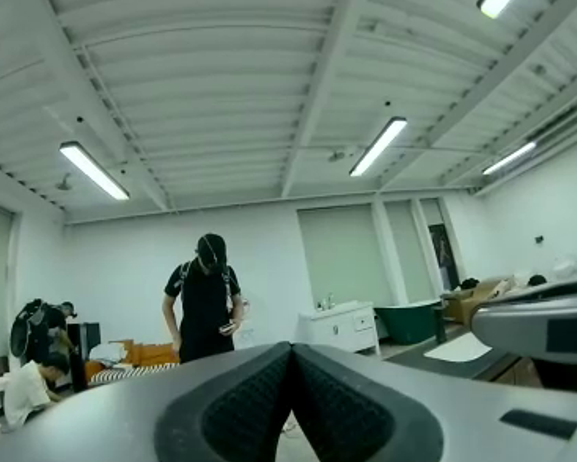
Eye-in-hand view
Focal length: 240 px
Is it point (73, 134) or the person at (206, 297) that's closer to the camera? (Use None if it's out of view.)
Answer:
The person at (206, 297).
